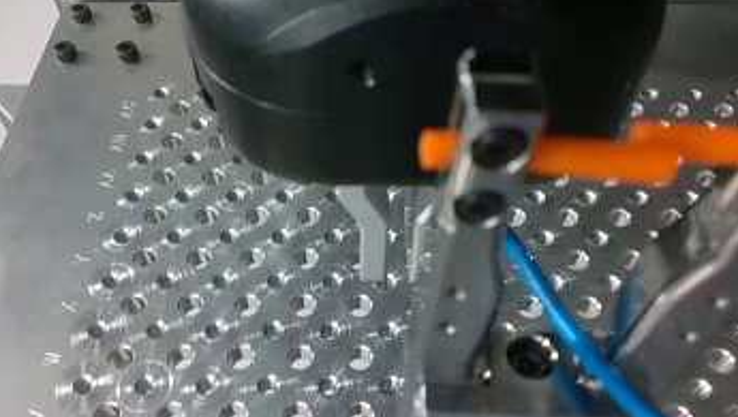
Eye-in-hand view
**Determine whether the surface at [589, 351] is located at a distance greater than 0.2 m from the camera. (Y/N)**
N.

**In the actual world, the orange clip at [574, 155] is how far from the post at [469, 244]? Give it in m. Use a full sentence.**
The vector from the orange clip at [574, 155] to the post at [469, 244] has a length of 0.011 m.

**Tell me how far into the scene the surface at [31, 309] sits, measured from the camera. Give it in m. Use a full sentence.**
The depth at the surface at [31, 309] is 0.226 m.

